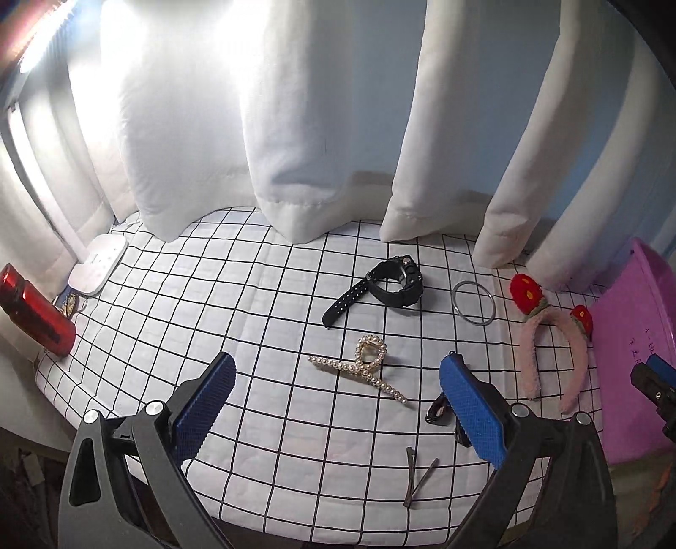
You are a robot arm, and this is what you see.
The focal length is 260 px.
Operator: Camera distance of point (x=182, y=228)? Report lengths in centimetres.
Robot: 38.8
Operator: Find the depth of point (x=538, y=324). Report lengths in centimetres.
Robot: 28.3
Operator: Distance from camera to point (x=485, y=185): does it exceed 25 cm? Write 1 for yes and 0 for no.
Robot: 1
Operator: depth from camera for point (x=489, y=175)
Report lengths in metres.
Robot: 0.313
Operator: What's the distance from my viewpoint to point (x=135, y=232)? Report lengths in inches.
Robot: 15.3
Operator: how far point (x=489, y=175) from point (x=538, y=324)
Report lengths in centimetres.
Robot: 22.7
